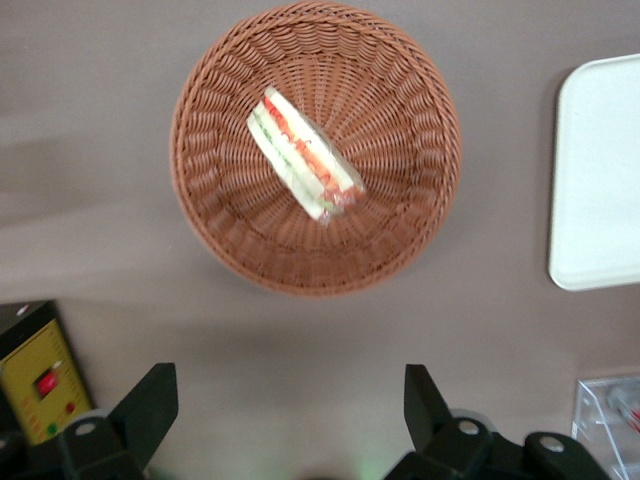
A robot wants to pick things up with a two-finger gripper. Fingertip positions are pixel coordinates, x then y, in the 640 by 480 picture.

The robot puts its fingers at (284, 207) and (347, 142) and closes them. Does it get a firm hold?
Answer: Yes

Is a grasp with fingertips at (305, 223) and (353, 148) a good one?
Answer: Yes

